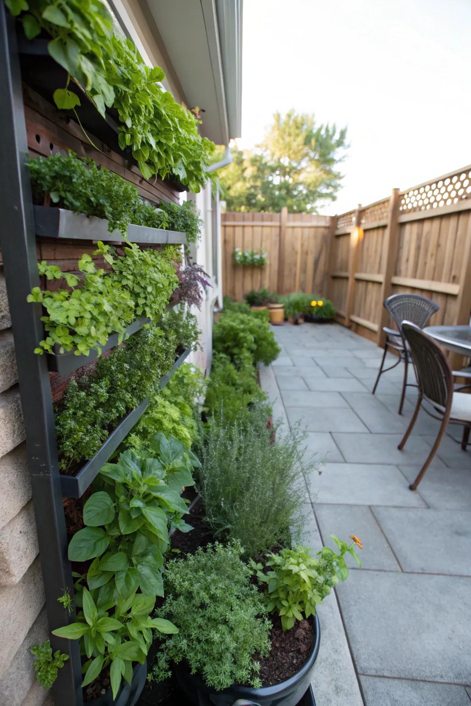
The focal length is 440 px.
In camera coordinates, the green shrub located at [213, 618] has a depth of 101.5 cm.
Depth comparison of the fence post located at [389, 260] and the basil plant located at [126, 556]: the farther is the fence post.
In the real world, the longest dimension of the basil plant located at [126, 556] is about 52.4 cm.
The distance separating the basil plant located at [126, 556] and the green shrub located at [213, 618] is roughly 30.5 cm.
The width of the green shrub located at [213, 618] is 32.8 cm.
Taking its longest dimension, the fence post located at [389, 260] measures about 164.7 cm.
